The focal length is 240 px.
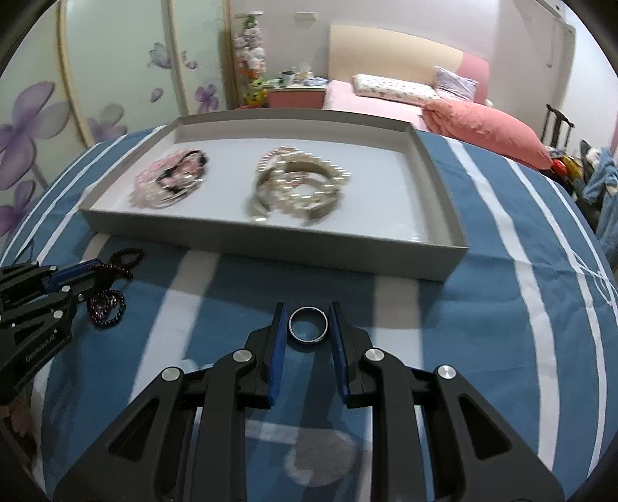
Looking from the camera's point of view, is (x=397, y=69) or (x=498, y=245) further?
(x=397, y=69)

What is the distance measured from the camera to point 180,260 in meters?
0.151

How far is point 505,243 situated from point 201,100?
1.901 meters

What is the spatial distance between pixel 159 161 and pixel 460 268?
319 mm

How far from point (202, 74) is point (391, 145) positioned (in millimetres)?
1791

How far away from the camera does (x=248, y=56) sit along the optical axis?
4.657 ft

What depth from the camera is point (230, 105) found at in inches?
71.32

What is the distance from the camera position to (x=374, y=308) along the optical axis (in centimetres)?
13.1

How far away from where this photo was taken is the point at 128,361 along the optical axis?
10.3 cm

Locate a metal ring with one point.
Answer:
(309, 325)

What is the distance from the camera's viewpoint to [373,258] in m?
0.129

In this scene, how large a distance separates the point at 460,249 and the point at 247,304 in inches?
4.91

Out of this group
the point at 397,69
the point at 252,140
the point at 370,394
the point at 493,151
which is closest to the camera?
the point at 370,394

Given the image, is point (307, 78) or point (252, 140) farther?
point (307, 78)

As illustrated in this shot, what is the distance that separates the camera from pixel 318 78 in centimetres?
161.7

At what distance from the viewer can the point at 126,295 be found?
13.2 cm

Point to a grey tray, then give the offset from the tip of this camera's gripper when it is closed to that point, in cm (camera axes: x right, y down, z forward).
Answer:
[270,241], offset (-2.2, -4.2, 0.2)

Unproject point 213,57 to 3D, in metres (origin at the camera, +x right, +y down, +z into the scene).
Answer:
(-0.757, -1.536, 1.316)

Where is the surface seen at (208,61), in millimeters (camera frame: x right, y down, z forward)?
(-772, -1451, 1279)
